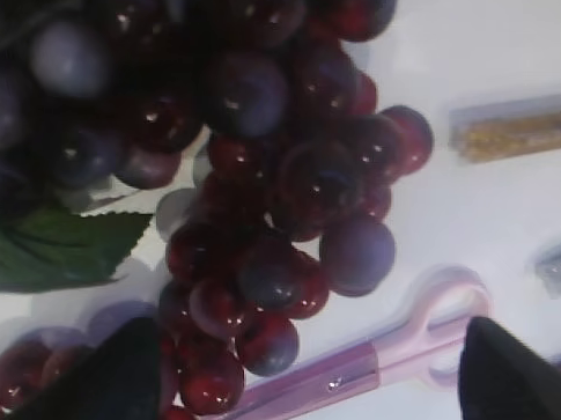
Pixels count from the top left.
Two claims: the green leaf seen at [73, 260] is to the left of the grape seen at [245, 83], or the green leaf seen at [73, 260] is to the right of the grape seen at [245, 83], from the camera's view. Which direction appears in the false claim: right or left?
Right.
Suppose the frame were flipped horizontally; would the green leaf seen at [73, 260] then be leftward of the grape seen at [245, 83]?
No.
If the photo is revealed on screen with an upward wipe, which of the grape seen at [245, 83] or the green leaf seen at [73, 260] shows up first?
The green leaf.
